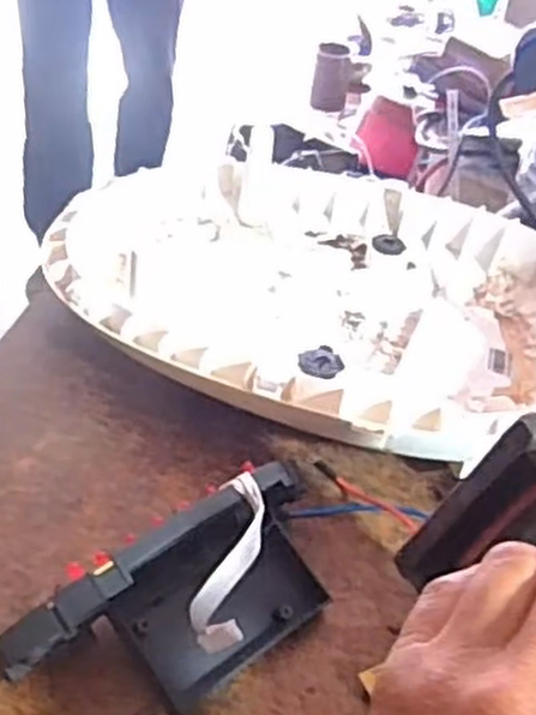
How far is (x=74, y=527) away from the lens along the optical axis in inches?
17.38

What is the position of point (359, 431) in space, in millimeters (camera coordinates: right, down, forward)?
(45, 38, 452)

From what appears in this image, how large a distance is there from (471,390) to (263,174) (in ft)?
0.794

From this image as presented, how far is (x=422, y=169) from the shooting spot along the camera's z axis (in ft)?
7.697

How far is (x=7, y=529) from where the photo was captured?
43.5cm

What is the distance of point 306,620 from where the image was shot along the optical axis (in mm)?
412

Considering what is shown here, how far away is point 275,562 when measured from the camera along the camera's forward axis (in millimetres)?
415

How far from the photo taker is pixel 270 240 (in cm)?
65.4

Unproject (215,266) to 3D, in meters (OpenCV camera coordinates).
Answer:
(-0.037, -0.061, 0.622)

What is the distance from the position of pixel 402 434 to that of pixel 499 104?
1999 millimetres

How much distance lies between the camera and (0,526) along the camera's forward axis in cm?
43.6

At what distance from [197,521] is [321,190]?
0.366 m

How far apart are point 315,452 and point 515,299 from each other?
0.678 ft

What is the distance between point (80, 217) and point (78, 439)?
163mm

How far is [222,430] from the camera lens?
0.509 meters

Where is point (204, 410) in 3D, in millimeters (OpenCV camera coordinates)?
(-37, 32, 522)

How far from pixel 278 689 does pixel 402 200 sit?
0.386 metres

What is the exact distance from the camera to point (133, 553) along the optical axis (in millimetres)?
356
